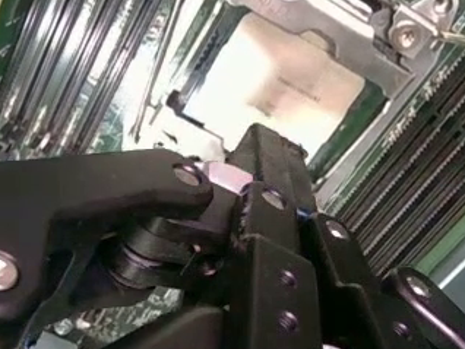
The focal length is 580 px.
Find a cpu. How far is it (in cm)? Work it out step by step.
Pixel: (282, 78)
Endpoints: (217, 59), (331, 135)
Span in pixels = sqrt((331 - 217)^2 + (135 - 59)^2) = 137 px
True span ≈ 4.4 cm
Distance = focal length * true span / span in pixels = 580 * 4.4 / 137 = 18.6 cm
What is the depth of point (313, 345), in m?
0.08
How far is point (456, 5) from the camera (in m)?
0.17
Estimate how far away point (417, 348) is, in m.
0.09
